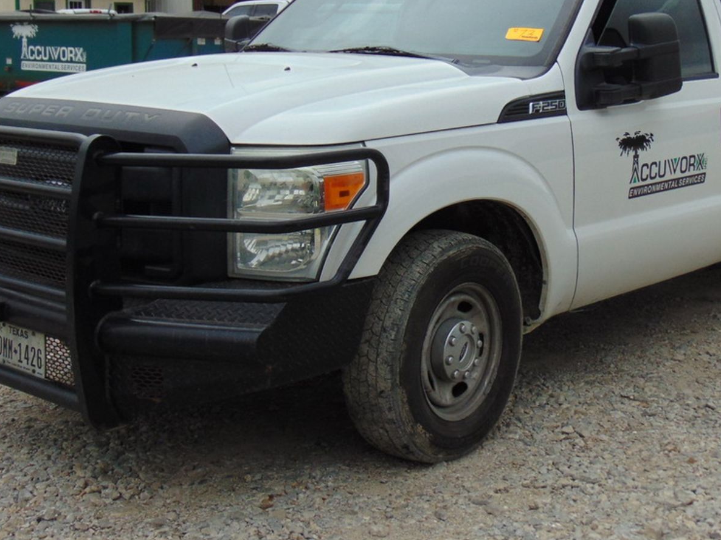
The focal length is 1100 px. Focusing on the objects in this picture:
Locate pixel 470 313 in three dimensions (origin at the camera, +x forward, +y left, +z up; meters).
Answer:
(4.12, -0.42, -0.16)

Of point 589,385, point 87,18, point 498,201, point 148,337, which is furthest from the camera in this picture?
point 87,18

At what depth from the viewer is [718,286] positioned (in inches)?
269

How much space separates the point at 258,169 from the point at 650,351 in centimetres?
284

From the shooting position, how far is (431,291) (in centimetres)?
381

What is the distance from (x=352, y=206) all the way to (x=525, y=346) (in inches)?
91.0

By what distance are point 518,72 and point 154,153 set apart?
1.56m

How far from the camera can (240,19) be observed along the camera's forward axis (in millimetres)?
5991

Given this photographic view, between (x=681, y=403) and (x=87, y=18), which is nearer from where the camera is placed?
(x=681, y=403)

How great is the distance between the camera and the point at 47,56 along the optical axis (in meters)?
18.7

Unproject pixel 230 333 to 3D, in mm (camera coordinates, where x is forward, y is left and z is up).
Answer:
(3370, 393, -193)

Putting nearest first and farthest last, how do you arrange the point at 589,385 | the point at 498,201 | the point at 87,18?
the point at 498,201 → the point at 589,385 → the point at 87,18

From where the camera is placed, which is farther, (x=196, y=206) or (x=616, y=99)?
(x=616, y=99)

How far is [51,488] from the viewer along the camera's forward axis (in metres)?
3.95

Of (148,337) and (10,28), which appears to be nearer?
(148,337)

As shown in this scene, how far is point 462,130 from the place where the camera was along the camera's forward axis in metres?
3.90

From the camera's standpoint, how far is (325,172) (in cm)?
345

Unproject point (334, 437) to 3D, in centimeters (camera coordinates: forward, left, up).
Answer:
(435, 10, -66)

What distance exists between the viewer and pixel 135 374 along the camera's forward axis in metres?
3.53

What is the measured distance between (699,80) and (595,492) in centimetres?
215

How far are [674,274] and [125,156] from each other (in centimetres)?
285

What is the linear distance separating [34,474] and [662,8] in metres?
3.36

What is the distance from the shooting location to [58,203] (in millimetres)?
3658
